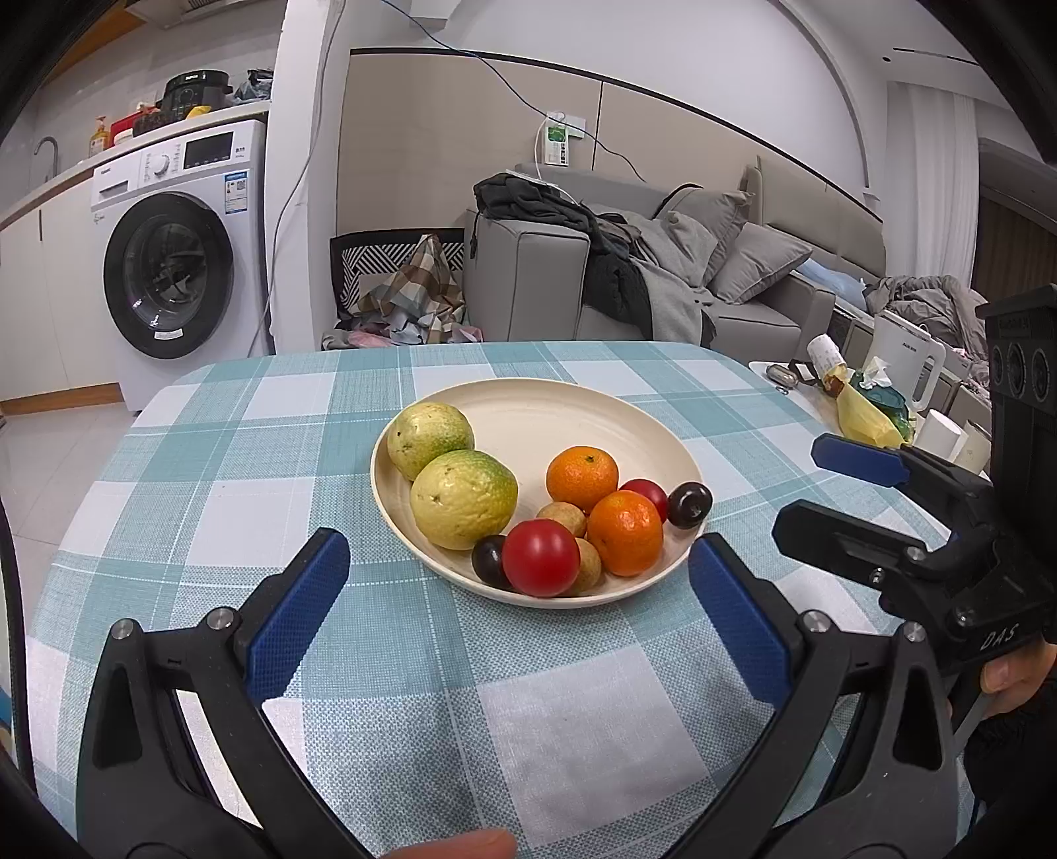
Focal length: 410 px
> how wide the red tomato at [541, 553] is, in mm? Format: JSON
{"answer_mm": 30}
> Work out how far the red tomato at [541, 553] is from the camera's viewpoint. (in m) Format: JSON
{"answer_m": 0.147}
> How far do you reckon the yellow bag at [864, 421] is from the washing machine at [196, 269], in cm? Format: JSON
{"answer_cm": 164.1}
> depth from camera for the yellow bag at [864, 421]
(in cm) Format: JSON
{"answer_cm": 46.5}
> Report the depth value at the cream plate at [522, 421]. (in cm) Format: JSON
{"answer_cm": 29.8}
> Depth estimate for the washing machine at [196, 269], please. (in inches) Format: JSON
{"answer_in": 35.0}
